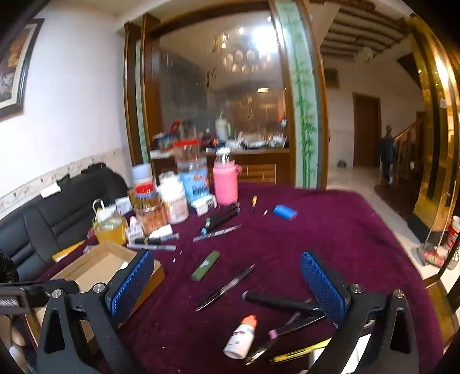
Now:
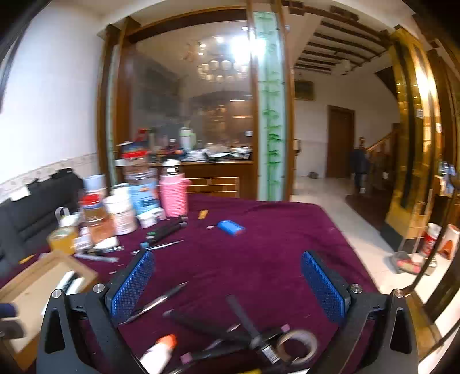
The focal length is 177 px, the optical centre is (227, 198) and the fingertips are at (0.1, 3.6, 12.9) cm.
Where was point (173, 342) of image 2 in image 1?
[255, 322]
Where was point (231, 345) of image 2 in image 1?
[308, 317]
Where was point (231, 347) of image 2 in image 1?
[308, 320]
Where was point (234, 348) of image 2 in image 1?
[311, 320]
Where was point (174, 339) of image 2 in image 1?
[255, 318]
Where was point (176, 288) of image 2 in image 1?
[246, 270]
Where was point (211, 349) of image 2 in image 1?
[291, 324]
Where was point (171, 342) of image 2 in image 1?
[253, 321]
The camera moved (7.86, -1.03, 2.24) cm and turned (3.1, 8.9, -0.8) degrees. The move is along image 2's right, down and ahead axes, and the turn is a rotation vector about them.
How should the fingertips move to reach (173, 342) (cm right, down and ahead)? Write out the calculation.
Match in image 1: (255, 322)
Lens distortion: too large to triangulate
Estimated depth ≈ 16.6 cm
Right of the camera ≈ -7.1 cm
Down from the camera ≈ 19.0 cm
From the fingertips = (right, down, depth) - fingertips = (-7.1, 19.0, 16.6) - (0.1, 3.6, 12.9) = (-7.2, 15.4, 3.7) cm
Between the fingers? no
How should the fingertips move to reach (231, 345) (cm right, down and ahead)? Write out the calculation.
Match in image 1: (308, 317)
Lens distortion: too large to triangulate
Estimated depth ≈ 16.5 cm
Right of the camera ≈ 0.6 cm
Down from the camera ≈ 18.4 cm
From the fingertips = (right, down, depth) - fingertips = (0.6, 18.4, 16.5) - (0.1, 3.6, 12.9) = (0.5, 14.8, 3.6) cm
Between the fingers? no
